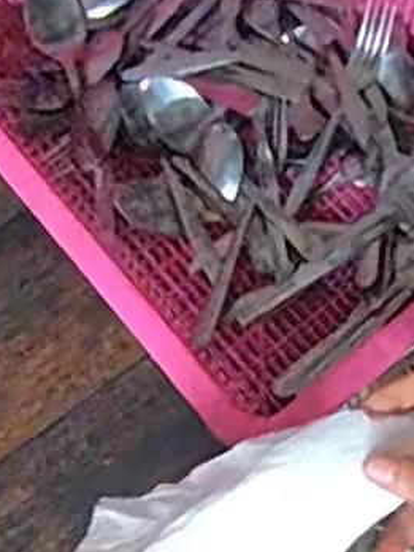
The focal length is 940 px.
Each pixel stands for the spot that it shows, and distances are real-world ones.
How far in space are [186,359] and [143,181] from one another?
0.601ft

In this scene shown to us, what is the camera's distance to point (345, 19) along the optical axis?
2.183ft

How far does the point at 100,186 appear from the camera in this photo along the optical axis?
647 millimetres

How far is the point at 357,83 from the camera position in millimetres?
641

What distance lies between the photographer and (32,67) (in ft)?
2.156

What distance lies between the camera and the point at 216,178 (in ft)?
2.118

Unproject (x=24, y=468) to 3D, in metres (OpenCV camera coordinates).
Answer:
(-0.118, 0.125, 0.618)

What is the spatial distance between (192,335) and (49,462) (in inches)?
4.87

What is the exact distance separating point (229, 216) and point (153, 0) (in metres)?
0.172

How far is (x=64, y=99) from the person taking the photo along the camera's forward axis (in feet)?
2.185

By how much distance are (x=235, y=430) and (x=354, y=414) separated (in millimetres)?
141

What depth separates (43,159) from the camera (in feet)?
2.139

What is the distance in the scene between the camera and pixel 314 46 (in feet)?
2.163

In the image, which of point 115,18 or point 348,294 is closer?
point 348,294

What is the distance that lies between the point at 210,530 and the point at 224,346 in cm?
25.4

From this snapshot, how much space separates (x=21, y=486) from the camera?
0.615 m

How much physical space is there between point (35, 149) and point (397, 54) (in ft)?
0.821

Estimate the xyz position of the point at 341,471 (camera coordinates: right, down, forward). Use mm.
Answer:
(51, 74, 352)

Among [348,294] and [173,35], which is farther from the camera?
[173,35]

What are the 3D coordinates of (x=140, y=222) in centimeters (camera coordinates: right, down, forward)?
(-4.4, -3.5, 63.9)
